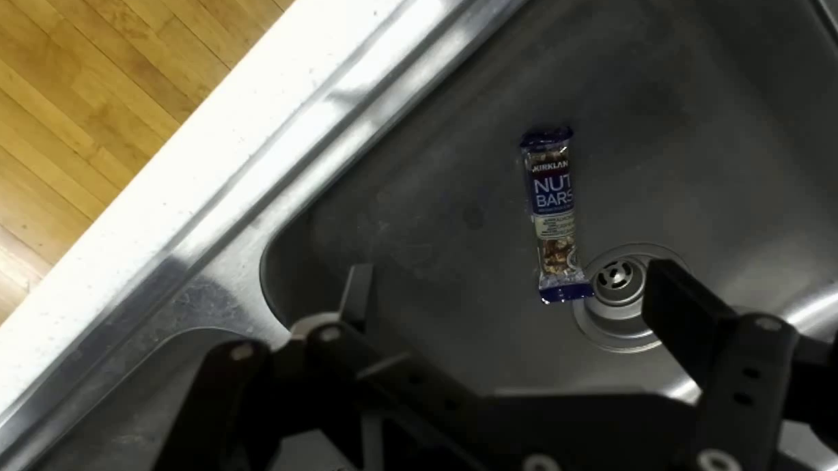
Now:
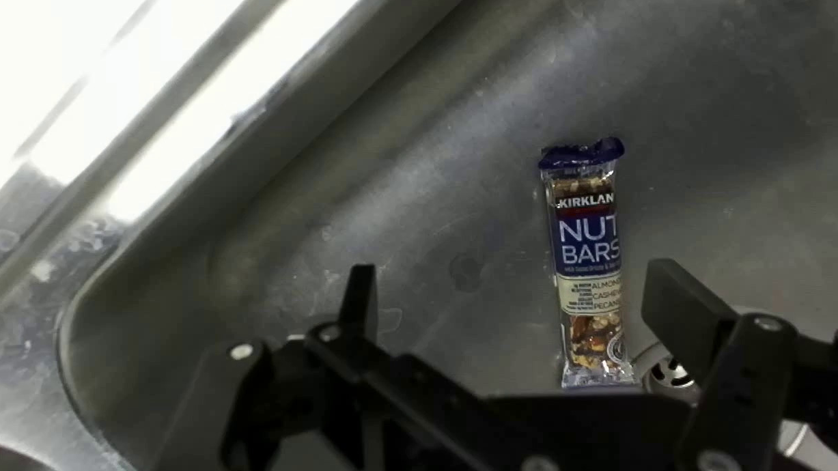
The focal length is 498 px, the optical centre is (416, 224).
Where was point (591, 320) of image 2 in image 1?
[556, 242]
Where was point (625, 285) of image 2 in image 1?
[577, 218]
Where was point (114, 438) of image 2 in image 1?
[289, 321]
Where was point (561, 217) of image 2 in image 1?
[535, 177]
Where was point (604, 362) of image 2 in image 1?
[565, 270]
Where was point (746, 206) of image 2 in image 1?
[650, 164]
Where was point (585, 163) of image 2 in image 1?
[549, 142]
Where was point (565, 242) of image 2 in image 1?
[538, 193]
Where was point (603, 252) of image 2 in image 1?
[562, 198]
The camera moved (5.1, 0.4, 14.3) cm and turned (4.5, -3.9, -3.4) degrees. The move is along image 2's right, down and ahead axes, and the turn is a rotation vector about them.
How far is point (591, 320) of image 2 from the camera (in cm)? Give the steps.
In image 1: (556, 242)
Lens distortion: small
Without the rotation = (556, 242) rotated by (-4.5, 3.9, 3.4) degrees = (592, 292)
Parallax in y = 292 - 320 = -28 px
Pixels from centre = 292 - 224 = 68 px
Depth = (focal length * move down - pixels from centre * move ahead) / parallax = (498 * 0.4 - 68 * 14.3) / (-28) = (199.2 - 972.4) / (-28) = -773.2 / (-28) = 27.6 cm
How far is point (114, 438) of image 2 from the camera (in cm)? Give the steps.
In image 1: (289, 321)
Lens distortion: small
Without the rotation = (289, 321) rotated by (-4.5, 3.9, 3.4) degrees = (316, 354)
Parallax in x = 316 - 114 = 202 px
Pixels from centre = 316 - 416 = -100 px
Depth = (focal length * move right - pixels from centre * move ahead) / parallax = (498 * 5.1 - (-100) * 14.3) / 202 = (2539.8 - (-1430)) / 202 = 3969.8 / 202 = 19.7 cm
